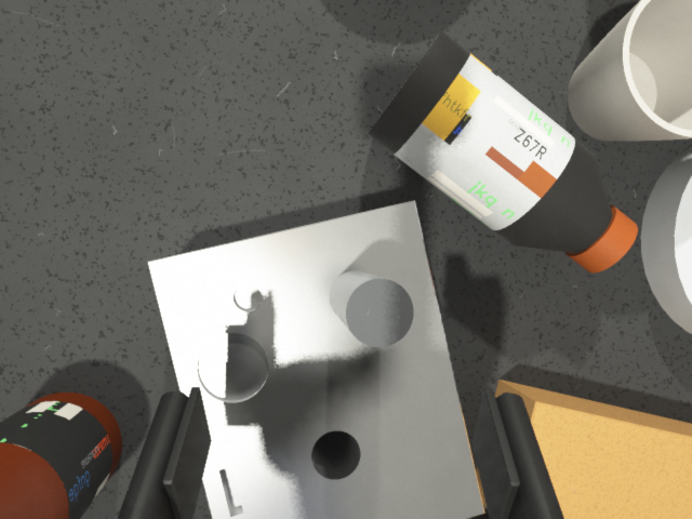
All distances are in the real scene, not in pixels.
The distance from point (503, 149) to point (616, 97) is 0.058 meters.
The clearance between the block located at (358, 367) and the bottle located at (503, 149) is 0.018 meters.
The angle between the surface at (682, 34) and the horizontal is 80°.
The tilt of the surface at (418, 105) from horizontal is 28°.
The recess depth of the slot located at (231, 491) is 0.006 meters.
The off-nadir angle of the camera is 7°.
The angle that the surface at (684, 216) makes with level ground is 0°.
